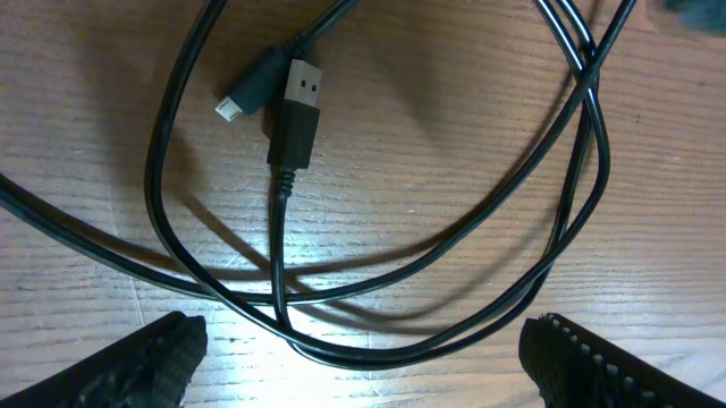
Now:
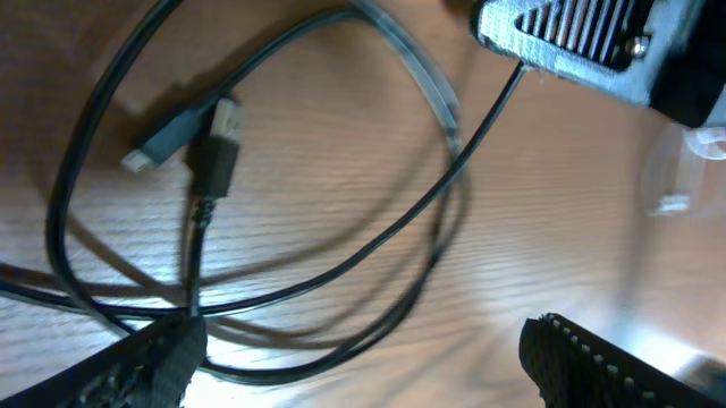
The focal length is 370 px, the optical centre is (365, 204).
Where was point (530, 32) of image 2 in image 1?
out of view
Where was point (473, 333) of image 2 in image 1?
hidden
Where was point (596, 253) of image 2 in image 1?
out of view
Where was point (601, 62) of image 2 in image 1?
out of view
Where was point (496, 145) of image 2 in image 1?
[632, 149]
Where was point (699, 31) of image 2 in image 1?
out of view
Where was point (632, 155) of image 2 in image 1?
out of view
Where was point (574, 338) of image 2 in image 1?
on the gripper
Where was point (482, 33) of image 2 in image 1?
out of view
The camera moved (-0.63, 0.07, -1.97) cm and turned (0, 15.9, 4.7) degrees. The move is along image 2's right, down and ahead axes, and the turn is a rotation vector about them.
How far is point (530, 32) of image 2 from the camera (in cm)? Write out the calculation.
Match in image 1: out of view, so can't triangulate
Depth by eye ≈ 14.8 cm
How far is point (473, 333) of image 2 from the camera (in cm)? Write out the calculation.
Match in image 1: hidden, so can't triangulate
Depth by eye ≈ 26.5 cm
